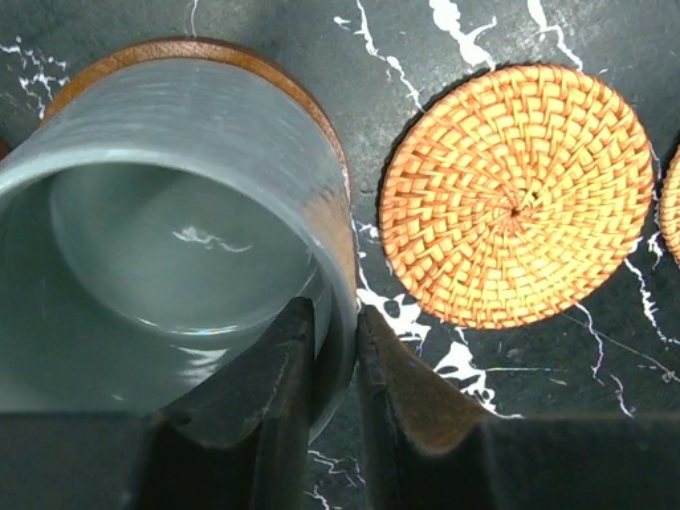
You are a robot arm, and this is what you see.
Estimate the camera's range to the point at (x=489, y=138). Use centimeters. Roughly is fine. Approximately 20cm.
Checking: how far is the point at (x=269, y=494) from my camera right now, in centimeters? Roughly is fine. I'd estimate 6cm.
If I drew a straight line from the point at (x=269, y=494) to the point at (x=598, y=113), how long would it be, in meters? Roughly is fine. Close to 0.19m.
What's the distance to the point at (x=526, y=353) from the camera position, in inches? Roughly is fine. Roughly 10in from the viewpoint.
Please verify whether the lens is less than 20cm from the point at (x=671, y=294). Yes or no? No.
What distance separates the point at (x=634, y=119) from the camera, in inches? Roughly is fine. Close to 8in.
